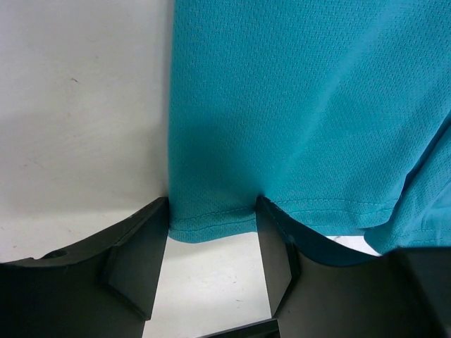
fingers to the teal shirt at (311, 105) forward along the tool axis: 1.8 cm.
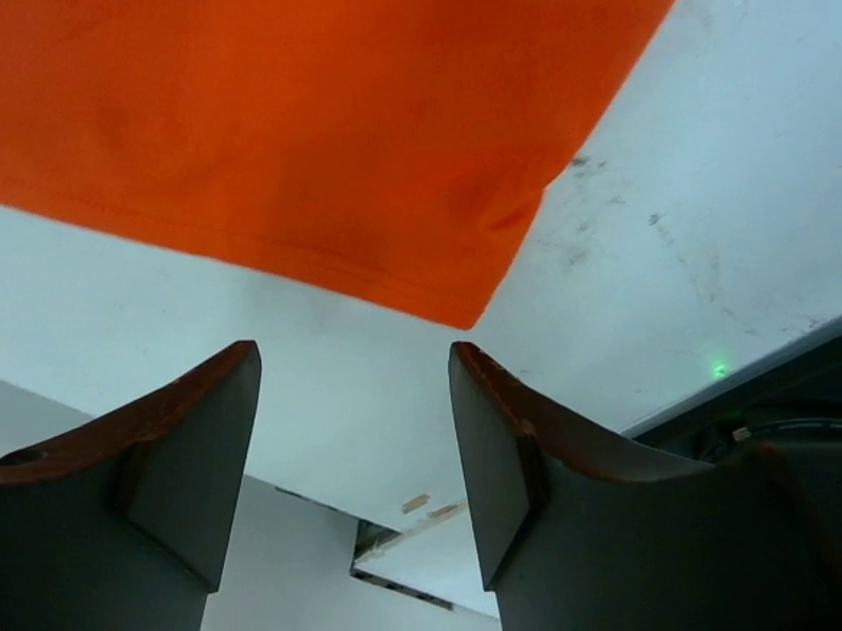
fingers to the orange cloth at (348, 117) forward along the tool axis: 6.3 cm.
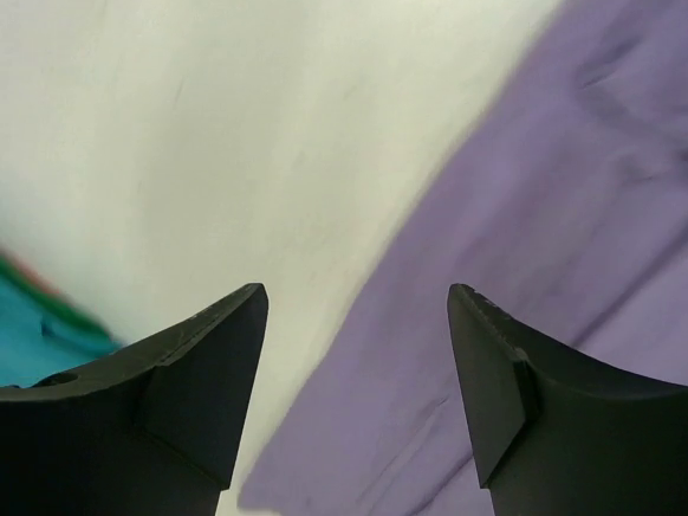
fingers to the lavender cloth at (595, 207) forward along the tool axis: 9.0 cm.
